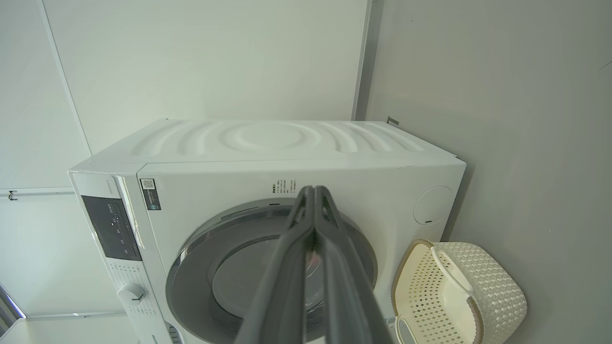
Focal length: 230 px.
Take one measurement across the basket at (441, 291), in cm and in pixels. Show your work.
Actual span ≈ 27.5 cm
Edges: (391, 291), (521, 291)
Apparent span = 521 − 391 = 130 px
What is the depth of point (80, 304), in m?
1.397
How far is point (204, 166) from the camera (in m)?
0.446
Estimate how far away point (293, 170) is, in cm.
44.8
